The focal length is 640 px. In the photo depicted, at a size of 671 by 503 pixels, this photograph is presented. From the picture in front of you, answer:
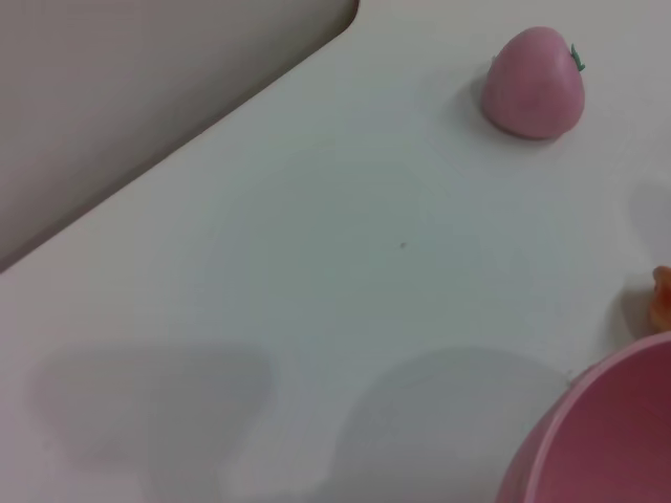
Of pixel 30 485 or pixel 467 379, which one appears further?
pixel 467 379

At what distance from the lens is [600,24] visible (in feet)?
1.528

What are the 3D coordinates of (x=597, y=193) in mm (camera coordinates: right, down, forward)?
(160, -36, 385)

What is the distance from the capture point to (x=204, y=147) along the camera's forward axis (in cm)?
37.9

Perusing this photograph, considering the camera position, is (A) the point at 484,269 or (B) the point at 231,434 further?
(A) the point at 484,269

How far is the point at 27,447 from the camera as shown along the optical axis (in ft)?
0.931

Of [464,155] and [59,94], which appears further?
[464,155]

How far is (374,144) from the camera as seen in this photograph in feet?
1.281

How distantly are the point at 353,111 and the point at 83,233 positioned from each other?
0.581ft

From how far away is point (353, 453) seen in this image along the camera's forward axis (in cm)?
29.4

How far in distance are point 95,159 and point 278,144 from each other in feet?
0.341

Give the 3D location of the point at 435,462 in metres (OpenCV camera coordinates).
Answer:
(0.049, 0.096, 0.295)

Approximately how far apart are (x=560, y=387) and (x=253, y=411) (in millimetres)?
152

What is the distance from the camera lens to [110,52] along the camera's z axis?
0.326m

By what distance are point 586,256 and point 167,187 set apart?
239mm

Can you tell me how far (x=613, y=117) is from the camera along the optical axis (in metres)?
0.418

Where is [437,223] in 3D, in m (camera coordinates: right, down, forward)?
(0.062, -0.017, 0.364)

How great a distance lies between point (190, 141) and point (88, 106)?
0.062m

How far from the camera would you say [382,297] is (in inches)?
13.25

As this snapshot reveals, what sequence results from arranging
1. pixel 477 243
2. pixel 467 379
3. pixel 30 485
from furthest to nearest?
pixel 477 243 → pixel 467 379 → pixel 30 485

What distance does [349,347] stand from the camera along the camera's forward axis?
32.0 cm

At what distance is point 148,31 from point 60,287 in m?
0.140

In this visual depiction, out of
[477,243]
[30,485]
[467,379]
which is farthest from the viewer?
[477,243]
